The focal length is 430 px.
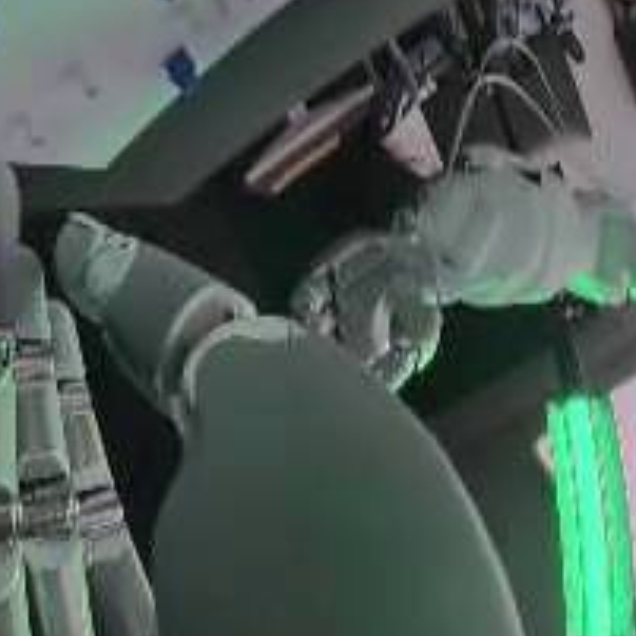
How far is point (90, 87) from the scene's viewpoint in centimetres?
24.0

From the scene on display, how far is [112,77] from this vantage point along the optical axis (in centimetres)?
25.2

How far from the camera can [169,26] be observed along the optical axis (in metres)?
0.25

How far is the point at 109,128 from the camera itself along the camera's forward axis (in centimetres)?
31.0

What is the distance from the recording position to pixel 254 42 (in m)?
0.37

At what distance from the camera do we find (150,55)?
10.35 inches

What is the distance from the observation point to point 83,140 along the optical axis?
296 mm

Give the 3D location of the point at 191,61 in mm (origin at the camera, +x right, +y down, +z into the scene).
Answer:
(-82, -153, 289)

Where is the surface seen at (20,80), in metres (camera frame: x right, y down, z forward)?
(-0.146, -0.110, 0.179)

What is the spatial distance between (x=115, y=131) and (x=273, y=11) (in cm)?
15.5

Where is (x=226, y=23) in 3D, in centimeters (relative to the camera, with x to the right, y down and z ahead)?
(-5.7, -18.1, 29.9)

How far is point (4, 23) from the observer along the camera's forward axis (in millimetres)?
140

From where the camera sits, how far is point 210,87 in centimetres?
39.4
